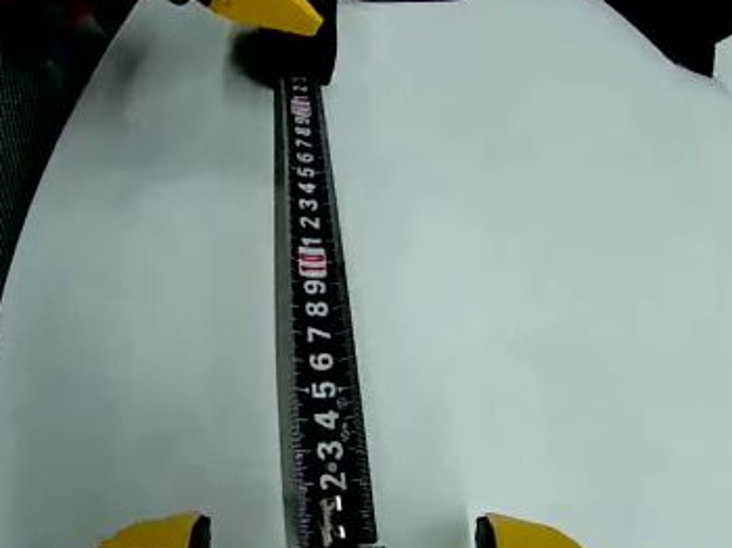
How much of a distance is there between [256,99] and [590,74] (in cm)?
23.8

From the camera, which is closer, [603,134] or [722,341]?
[722,341]

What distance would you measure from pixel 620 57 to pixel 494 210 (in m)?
0.243

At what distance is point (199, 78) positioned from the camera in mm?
246

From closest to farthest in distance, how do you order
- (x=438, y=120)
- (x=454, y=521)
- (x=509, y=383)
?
(x=454, y=521) < (x=509, y=383) < (x=438, y=120)

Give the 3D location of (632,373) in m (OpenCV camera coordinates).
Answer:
(0.115, 0.041, 0.162)

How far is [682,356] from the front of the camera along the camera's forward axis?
167mm

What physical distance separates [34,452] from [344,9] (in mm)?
350

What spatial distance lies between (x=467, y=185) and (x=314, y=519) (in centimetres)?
16.1

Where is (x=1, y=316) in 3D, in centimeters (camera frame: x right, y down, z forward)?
(-17.2, 1.7, 15.7)

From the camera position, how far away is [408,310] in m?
0.172

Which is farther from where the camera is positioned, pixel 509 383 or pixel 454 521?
pixel 509 383

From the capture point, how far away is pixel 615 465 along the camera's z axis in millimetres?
142

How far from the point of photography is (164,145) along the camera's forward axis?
0.702 ft

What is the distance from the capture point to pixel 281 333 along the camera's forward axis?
0.519ft

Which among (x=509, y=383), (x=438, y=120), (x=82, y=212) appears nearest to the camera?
(x=509, y=383)

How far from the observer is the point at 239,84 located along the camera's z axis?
0.243m

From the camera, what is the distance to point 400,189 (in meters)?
0.204

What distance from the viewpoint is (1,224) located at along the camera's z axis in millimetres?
181

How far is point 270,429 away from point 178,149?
153 mm

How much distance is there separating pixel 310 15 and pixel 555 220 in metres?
0.153

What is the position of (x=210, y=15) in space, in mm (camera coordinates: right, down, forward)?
(-120, -208, 294)

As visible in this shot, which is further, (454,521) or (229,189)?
(229,189)
